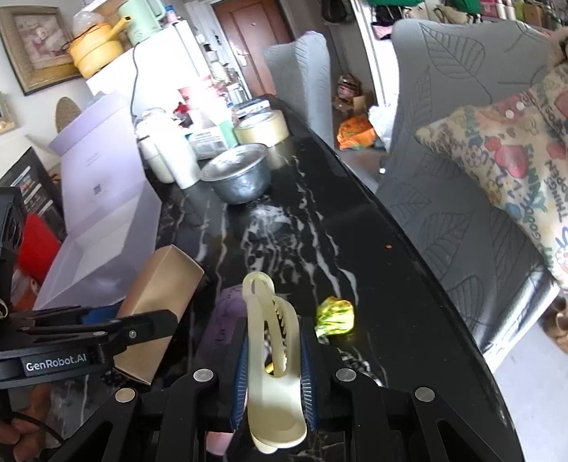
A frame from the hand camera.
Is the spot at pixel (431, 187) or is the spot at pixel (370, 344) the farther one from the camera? The spot at pixel (431, 187).
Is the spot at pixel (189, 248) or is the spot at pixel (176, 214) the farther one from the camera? The spot at pixel (176, 214).
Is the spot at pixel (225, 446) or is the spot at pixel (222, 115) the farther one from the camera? The spot at pixel (222, 115).
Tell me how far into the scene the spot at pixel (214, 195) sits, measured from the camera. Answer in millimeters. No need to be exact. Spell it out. Four hundred three millimetres.
